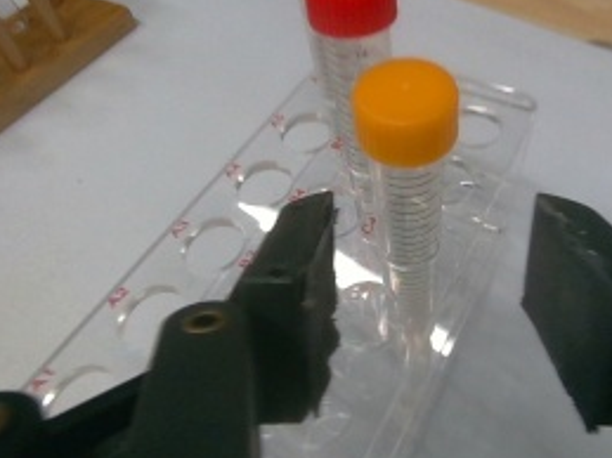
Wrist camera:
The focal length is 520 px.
- Let me check the distance from the point at (419, 230) to the orange-capped tube @ (407, 178). [mm] A rough figure will do.
- approx. 20 mm
- distance camera the orange-capped tube @ (407, 178)
[mm] A rough figure will do.
- approx. 102 mm
- Tell me the distance from the camera to the point at (244, 291). [mm] A rough figure will do.
- approx. 76 mm
- How far does the camera sit from the point at (381, 112)? [mm] A rough figure will do.
- approx. 94 mm
- Pick the nearer of the point at (419, 230) and the point at (490, 371).
- the point at (419, 230)
- Tell me the distance from the camera to the point at (291, 100). [mm] A rough figure will do.
- approx. 176 mm
- 230 mm — is the point at (383, 201) closer than that to the camera? Write 1 for yes and 0 for no.
- 1
